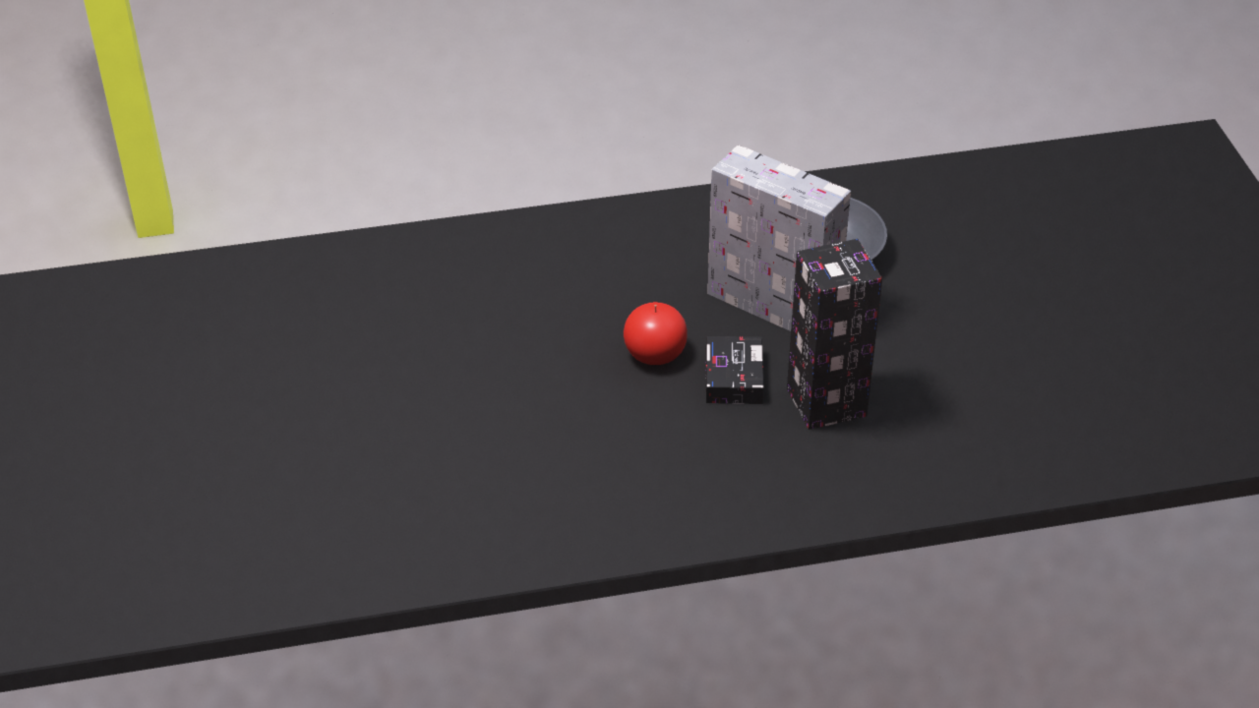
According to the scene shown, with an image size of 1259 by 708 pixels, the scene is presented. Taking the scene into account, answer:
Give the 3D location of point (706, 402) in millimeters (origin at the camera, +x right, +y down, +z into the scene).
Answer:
(88, 56, 2239)

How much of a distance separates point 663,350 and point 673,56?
210.1cm

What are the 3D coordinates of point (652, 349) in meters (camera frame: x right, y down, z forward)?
(0.026, -0.005, 2.245)

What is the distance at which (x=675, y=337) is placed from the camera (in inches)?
88.50

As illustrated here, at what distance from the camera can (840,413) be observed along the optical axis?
7.239ft

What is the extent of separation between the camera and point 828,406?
2.193 m

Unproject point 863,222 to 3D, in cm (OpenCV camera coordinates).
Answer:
(29.2, -16.4, 244.4)

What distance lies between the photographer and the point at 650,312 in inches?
88.71

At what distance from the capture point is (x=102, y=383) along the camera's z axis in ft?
7.440

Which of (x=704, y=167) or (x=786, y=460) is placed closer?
(x=786, y=460)

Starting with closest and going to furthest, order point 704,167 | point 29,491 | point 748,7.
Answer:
point 29,491
point 704,167
point 748,7

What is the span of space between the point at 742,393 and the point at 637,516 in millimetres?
210

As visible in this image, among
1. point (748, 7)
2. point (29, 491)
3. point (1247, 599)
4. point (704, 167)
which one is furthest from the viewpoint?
point (748, 7)

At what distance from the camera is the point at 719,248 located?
2.317 m

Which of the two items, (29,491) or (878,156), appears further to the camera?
(878,156)

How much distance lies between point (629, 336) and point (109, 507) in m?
0.608

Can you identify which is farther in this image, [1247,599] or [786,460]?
[1247,599]

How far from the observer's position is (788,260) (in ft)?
7.411

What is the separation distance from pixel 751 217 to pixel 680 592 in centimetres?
105.2

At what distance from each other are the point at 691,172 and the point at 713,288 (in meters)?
1.611

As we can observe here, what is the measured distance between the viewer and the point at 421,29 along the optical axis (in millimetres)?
4327

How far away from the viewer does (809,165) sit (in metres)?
3.965

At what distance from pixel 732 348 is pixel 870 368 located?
0.179 m
